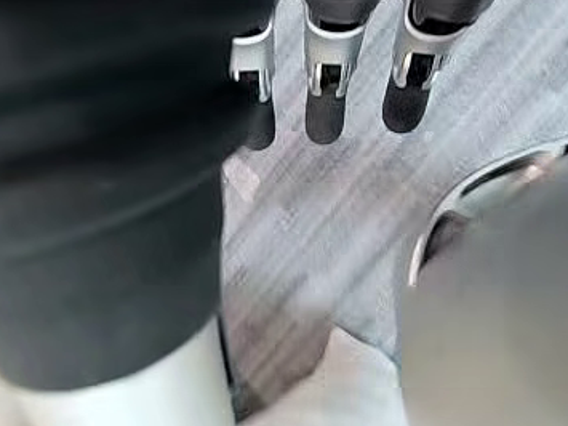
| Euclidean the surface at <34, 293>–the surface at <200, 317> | 1 in |
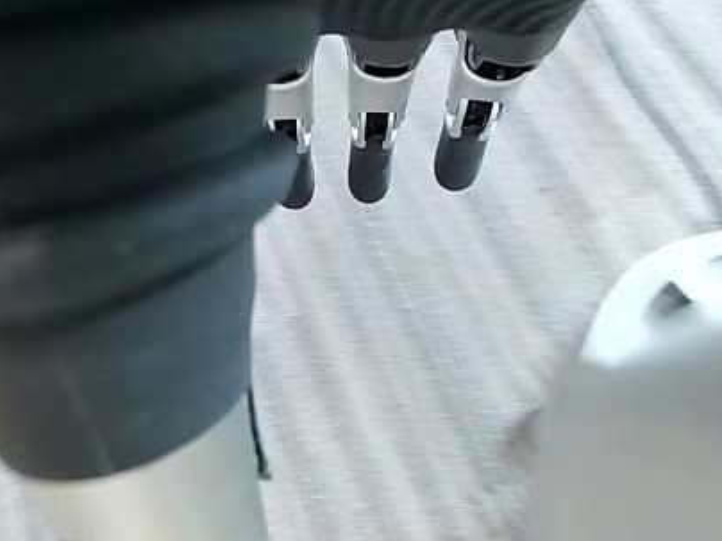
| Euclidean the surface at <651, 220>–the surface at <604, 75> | 6 in |
